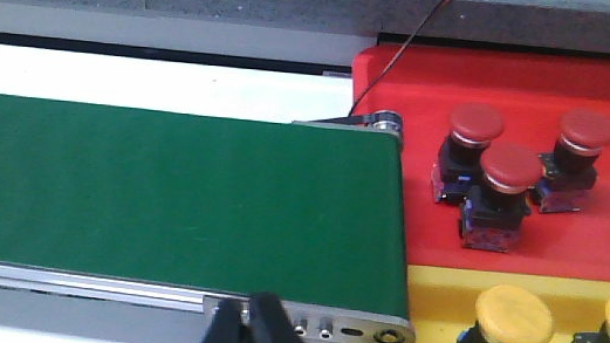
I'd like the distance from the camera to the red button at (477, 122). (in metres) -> 0.404 metres
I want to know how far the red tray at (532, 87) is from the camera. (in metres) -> 0.538 metres
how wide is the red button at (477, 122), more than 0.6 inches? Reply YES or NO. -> YES
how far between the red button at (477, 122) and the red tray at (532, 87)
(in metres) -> 0.176 metres
